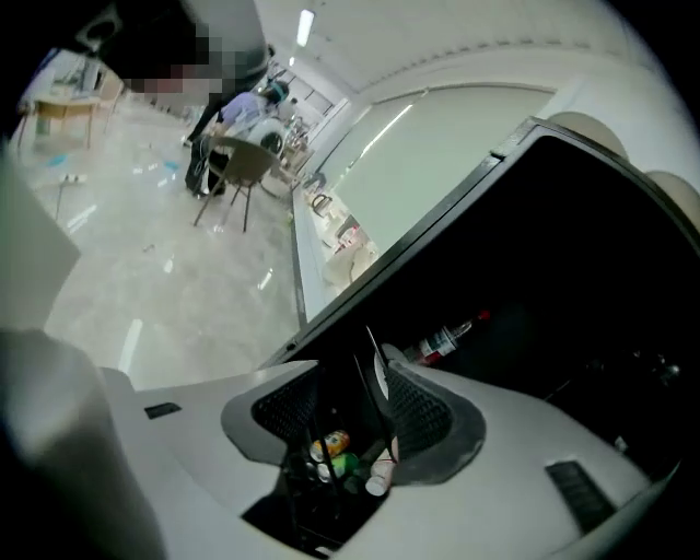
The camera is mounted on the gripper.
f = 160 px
Measured in 3D, the distance from point x=471, y=201 to point x=358, y=221 is 117.6 cm.
Between point x=313, y=263 and point x=372, y=170, the one that lies farther from the camera is point x=372, y=170.
Point x=358, y=221 lies at roughly 125.2 cm from the camera.
Looking through the camera, point x=471, y=201 is about 13.9 cm away.
